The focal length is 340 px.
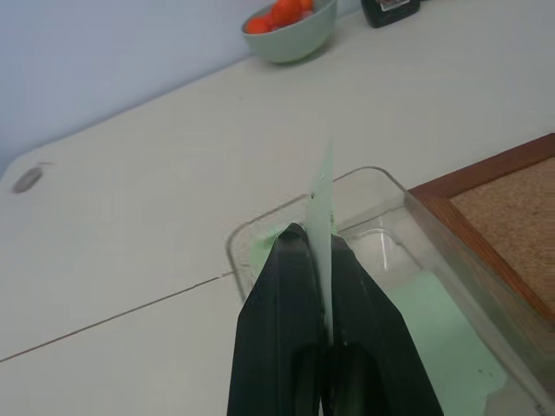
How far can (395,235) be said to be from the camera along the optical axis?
23.6 cm

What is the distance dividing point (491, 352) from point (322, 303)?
6.09 inches

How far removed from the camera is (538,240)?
0.188m

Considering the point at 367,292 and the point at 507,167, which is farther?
the point at 507,167

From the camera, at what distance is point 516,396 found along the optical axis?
16.2 centimetres

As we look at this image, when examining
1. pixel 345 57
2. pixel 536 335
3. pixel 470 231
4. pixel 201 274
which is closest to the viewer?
pixel 536 335

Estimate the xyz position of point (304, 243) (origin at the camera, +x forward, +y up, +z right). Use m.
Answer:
(0.081, -0.008, 0.006)

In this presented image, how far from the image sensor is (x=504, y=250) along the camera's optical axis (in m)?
0.191

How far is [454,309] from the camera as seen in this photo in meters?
0.193

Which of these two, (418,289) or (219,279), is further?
(219,279)

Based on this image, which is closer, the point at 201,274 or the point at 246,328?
the point at 246,328

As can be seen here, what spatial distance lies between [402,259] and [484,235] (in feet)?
0.162

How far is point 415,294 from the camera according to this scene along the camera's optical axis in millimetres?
205

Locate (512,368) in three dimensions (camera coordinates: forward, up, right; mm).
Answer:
(167, -78, 114)

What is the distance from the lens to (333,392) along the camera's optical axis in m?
0.062

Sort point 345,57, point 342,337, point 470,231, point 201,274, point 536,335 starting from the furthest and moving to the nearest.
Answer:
point 345,57, point 201,274, point 470,231, point 536,335, point 342,337

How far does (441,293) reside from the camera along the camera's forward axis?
0.201 metres

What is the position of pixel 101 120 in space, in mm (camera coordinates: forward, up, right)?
(592, 160, -314)

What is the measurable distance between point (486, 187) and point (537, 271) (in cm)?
6.5

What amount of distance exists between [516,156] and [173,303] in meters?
0.267

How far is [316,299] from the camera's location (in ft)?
0.216

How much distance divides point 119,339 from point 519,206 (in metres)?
0.291

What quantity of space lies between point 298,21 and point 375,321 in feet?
1.579
